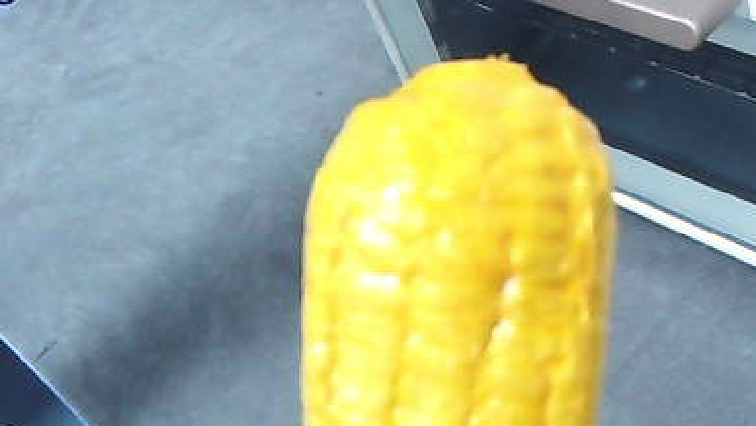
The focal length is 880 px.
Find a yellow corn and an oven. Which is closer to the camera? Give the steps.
Yellow corn: at (456, 409), depth ≈ 9.5 cm
Oven: at (745, 59), depth ≈ 32.0 cm
Comparison: 9.5 < 32.0
Closer to the camera: yellow corn
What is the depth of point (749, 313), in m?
0.431
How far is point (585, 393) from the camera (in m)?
0.099
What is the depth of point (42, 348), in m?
0.543
